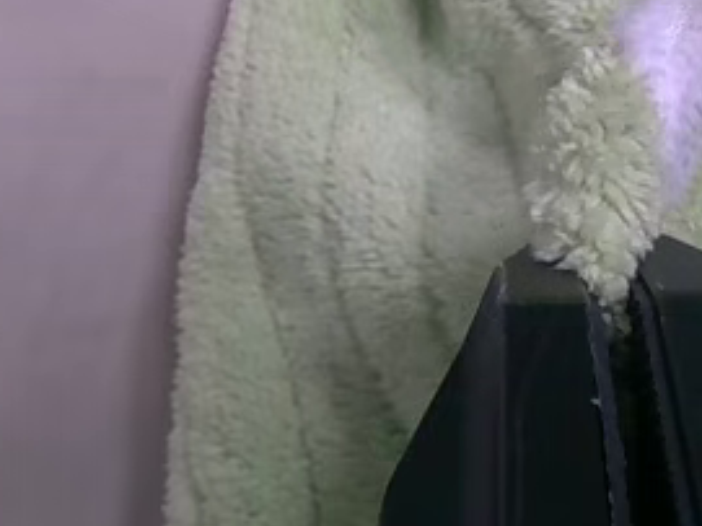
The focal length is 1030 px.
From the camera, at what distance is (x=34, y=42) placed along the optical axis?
0.171 m

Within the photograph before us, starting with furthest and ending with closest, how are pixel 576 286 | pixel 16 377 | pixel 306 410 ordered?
1. pixel 16 377
2. pixel 306 410
3. pixel 576 286

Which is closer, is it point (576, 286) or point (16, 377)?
point (576, 286)

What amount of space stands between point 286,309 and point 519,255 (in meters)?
0.040

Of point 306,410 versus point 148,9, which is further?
point 148,9

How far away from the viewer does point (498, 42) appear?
0.376 feet

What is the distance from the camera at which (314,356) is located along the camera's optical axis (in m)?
0.113

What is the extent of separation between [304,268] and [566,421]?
0.056m

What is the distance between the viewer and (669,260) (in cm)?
8.0

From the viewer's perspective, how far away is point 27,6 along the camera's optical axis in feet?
0.570

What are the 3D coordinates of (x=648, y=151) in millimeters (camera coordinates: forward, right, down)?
(84, 25, -9)

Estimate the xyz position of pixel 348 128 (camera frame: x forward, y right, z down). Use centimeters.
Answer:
(12.4, 0.0, -1.6)

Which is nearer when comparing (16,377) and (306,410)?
(306,410)

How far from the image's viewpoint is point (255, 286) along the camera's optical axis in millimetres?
122

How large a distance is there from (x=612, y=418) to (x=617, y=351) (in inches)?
0.43

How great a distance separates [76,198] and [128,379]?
0.032 m

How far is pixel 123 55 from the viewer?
0.541 ft

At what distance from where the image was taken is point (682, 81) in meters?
0.088

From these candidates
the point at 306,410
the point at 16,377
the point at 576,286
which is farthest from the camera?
the point at 16,377

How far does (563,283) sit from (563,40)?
38 mm

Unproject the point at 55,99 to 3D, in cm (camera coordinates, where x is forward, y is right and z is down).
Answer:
(16.5, -4.5, -2.6)

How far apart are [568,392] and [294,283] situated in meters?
0.055

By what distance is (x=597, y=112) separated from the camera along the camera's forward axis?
3.33 inches
